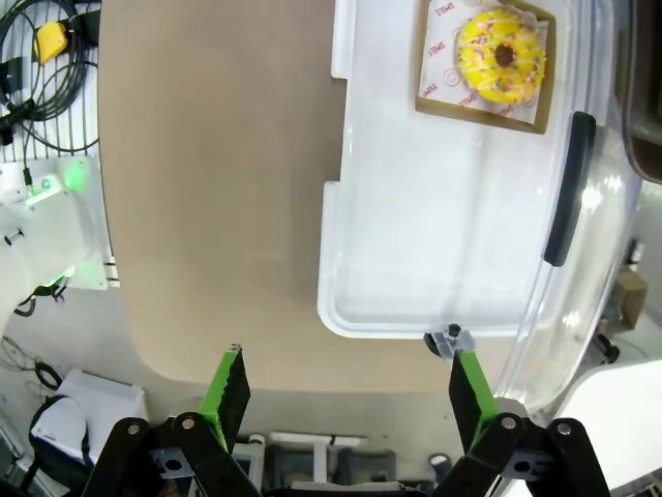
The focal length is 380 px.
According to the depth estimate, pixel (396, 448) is 194.2 centimetres from the camera.
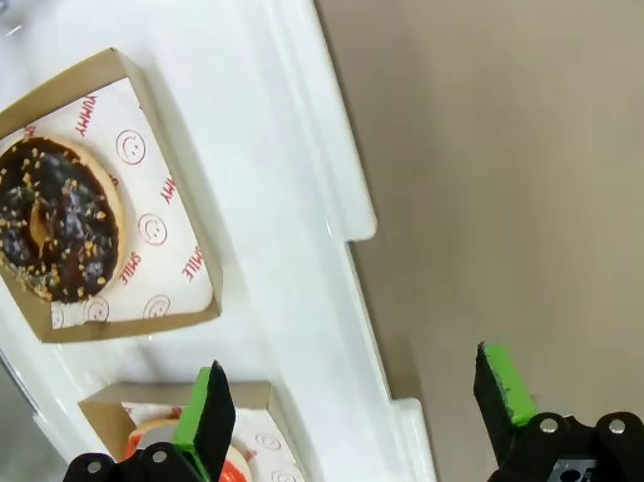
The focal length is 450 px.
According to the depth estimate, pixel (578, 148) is 20.8 centimetres from the camera.
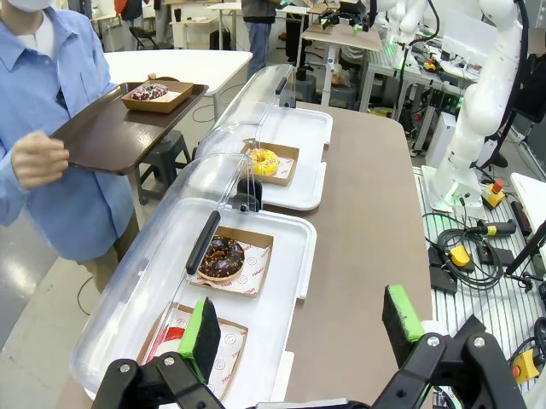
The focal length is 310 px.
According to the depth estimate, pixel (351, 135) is 107.1 centimetres from the camera.
